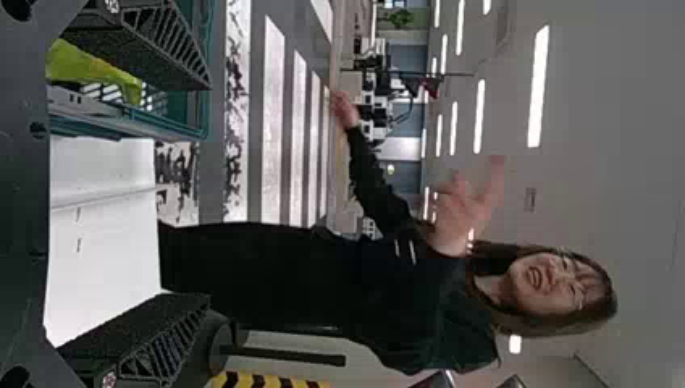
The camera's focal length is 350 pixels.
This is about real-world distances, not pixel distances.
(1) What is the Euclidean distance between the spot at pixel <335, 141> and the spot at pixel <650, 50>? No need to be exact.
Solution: About 16 feet
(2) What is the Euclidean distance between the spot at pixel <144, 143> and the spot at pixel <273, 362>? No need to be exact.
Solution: About 8 feet
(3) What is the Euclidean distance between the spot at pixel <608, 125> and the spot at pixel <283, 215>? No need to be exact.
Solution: About 10 feet
